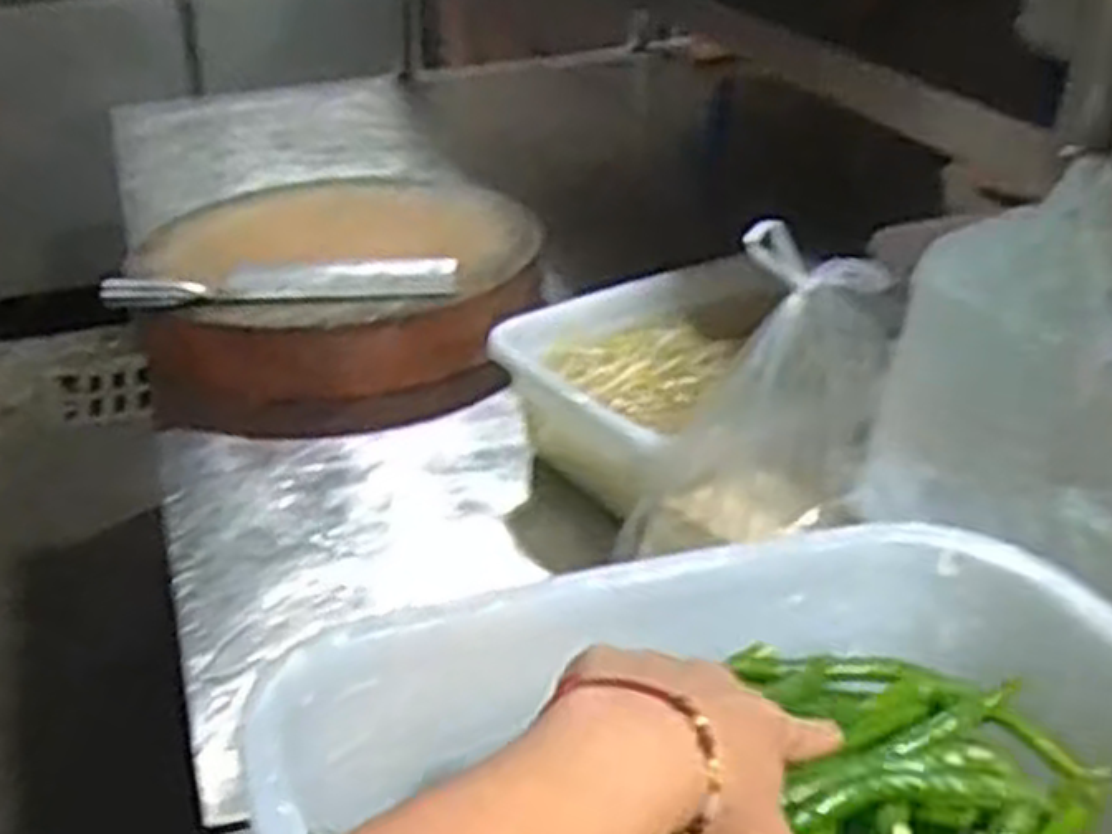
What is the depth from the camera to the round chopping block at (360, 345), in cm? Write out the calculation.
Edges: (135, 328), (540, 288)
Actual span parallel to the image plane ≈ 41.9 cm
Span in pixels = √((540 − 135)² + (328 − 288)²) = 407 px
Focal length ≈ 1320 px
Depth = focal length × actual span / span in pixels = 1320 × 41.9 / 407 = 135.9 cm
